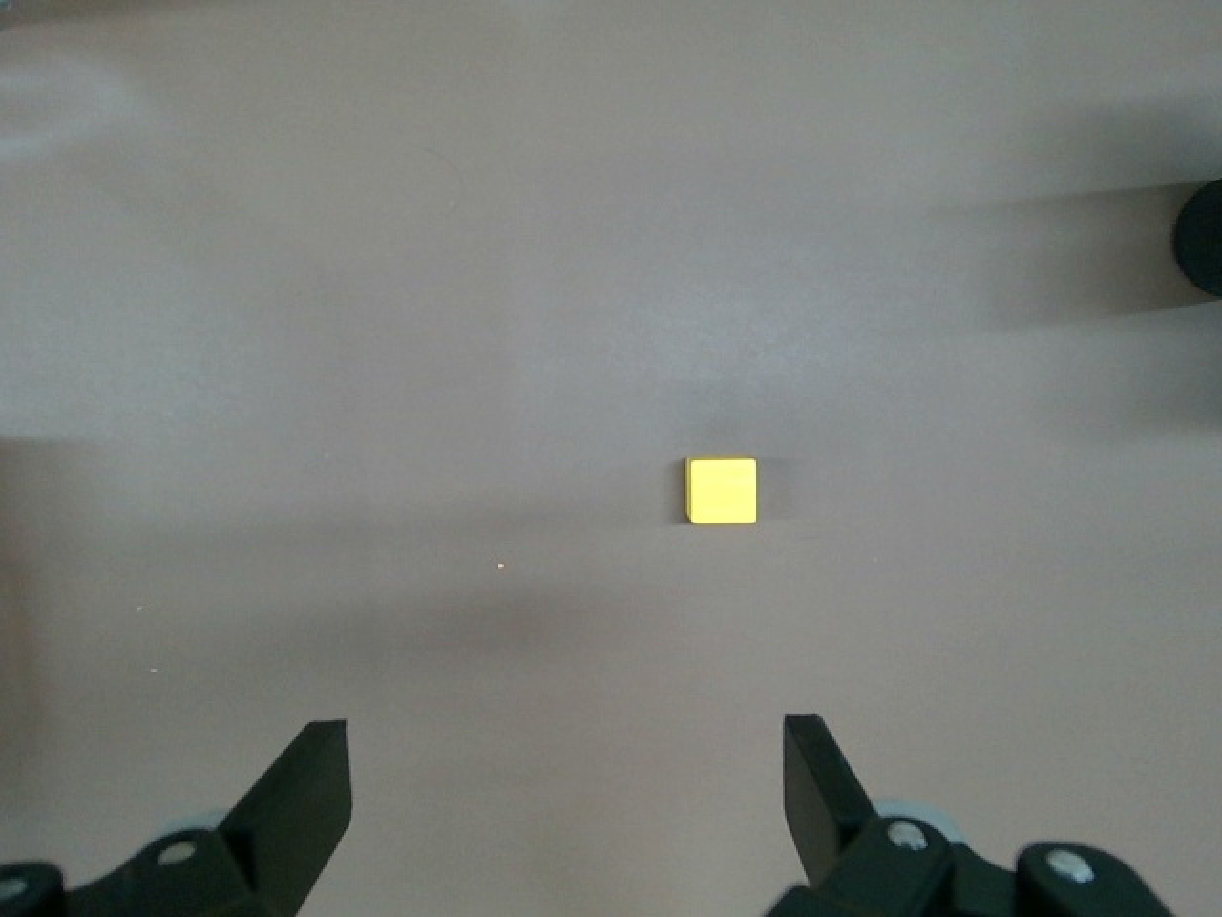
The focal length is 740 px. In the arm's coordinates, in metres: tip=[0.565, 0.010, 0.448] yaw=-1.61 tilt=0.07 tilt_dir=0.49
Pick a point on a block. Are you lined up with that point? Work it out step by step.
Block: pixel (722, 490)
Going straight down, the gripper lands at: (618, 504)
Error right in the picture ≈ 0.081 m
Error up in the picture ≈ 0.015 m
Picture right, in the arm's axes = (cos(yaw), sin(yaw)) = (cos(-1.61), sin(-1.61)) = (-0.039, -0.999)
Picture up, in the arm's axes = (-sin(yaw), cos(yaw)) = (0.999, -0.039)
Move = error right × picture right + error up × picture up = 0.081 × (-0.039, -0.999) + 0.015 × (0.999, -0.039) = (0.012, -0.082) m
Target = tip + move = (0.565, 0.010) + (0.012, -0.082) = (0.577, -0.072) m
Distance to move = √(0.012² + (-0.082)²) = 0.083 m
Lined up (within 0.02 m)? 0.083 ≥ 0.02, so no
